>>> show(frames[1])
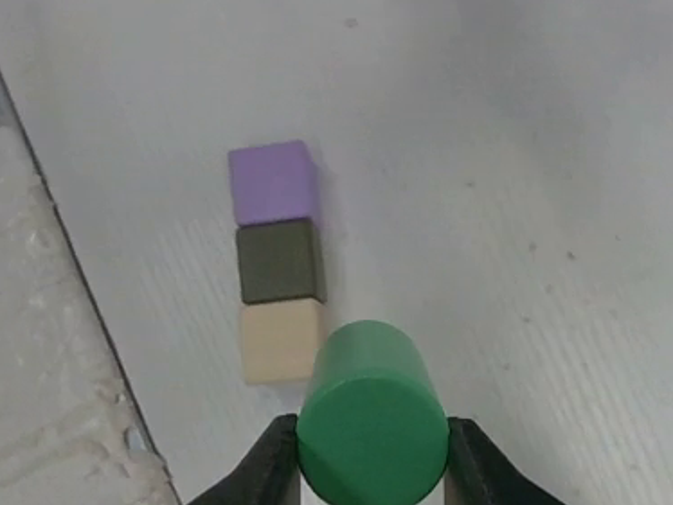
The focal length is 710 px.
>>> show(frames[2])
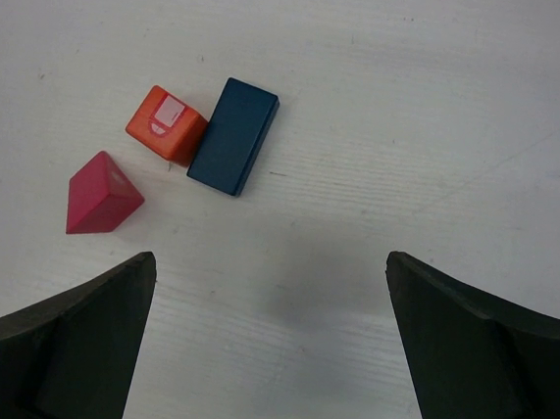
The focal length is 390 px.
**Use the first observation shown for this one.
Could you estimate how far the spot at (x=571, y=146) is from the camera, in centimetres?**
29.1cm

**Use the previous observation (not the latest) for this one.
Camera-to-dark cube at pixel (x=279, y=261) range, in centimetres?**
26.5cm

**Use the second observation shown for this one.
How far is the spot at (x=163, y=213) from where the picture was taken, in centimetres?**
22.2cm

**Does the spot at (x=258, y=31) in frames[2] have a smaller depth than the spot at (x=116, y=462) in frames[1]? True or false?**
True

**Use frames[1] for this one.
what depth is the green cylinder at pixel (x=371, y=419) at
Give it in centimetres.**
13.3cm

